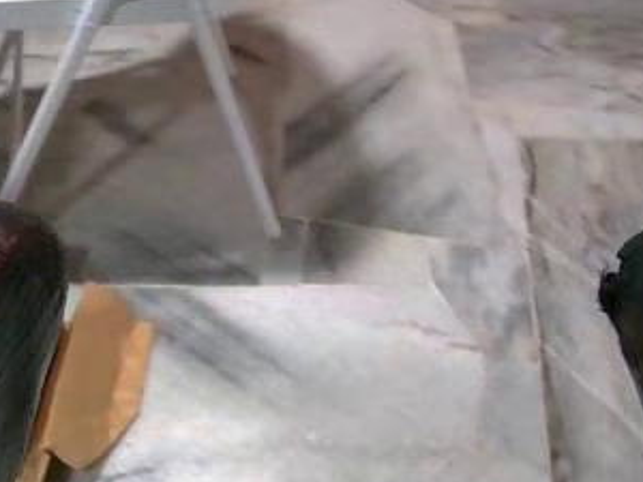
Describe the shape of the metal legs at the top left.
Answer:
They are long, thin and straight, and they slant outward toward the floor.
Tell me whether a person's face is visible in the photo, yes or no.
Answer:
No, there is no person's face visible in the photo.
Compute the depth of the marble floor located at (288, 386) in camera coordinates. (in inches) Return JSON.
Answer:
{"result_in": 40.9}
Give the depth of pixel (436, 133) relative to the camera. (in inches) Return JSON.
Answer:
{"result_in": 54.1}
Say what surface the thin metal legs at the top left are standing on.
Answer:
The thin metal legs are standing on the marble floor.
